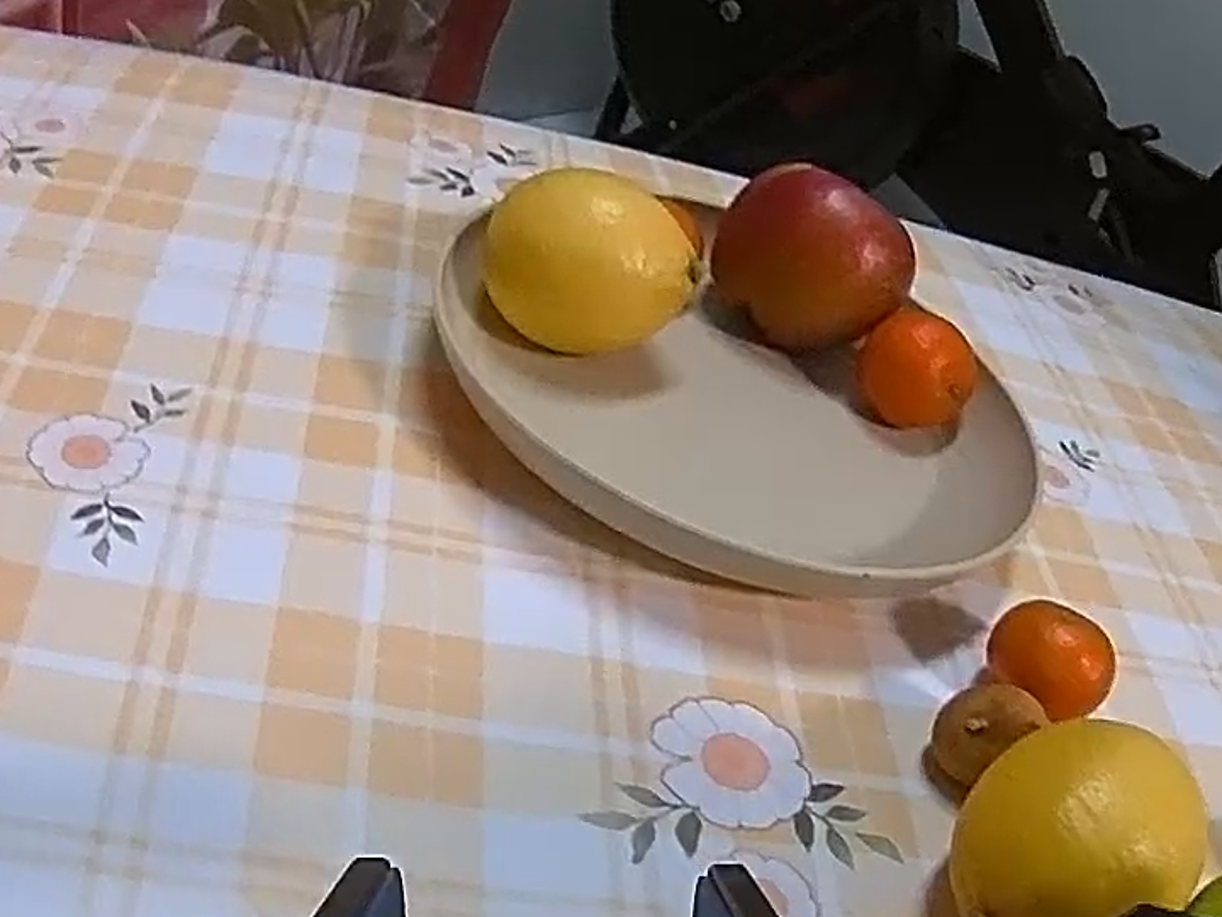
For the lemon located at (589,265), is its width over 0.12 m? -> no
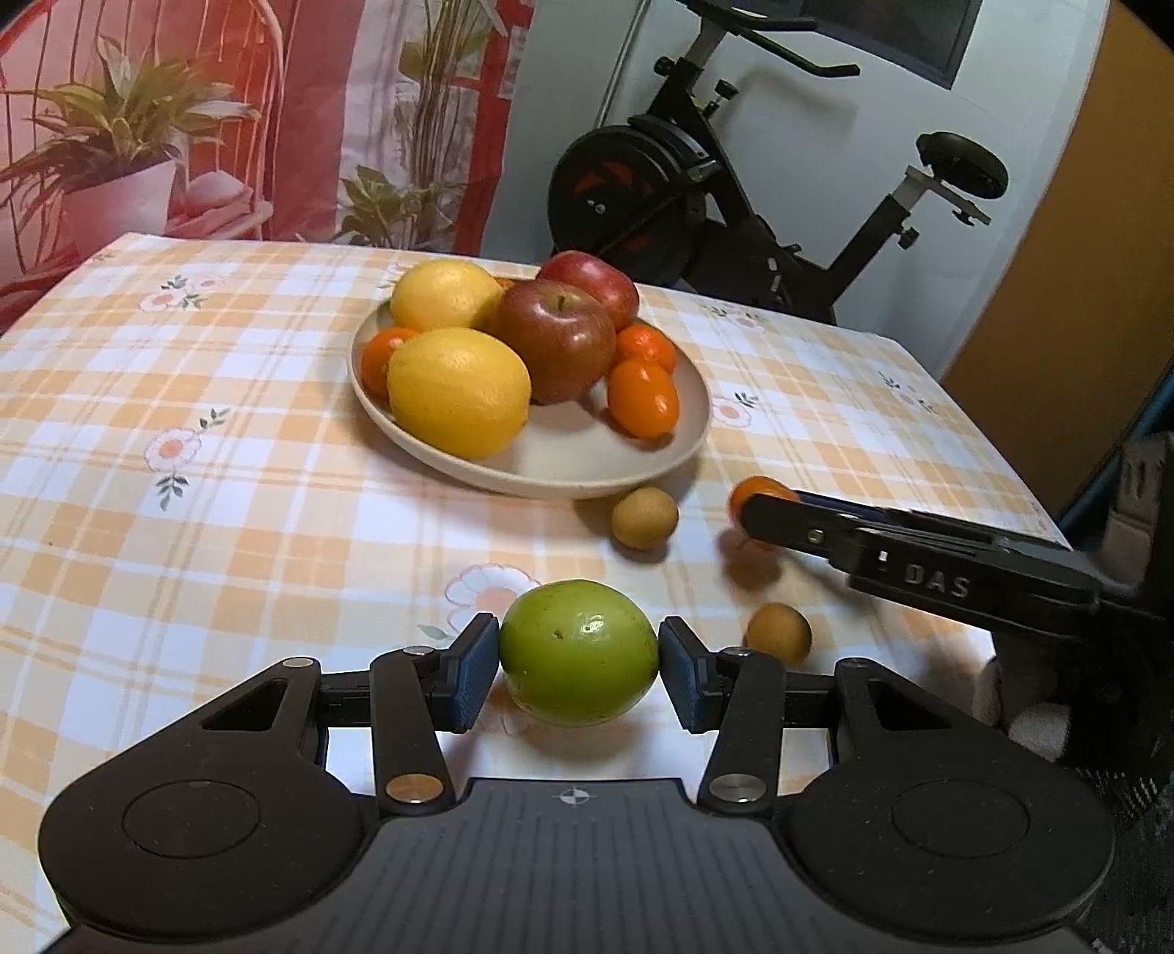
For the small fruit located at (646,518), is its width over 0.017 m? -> yes
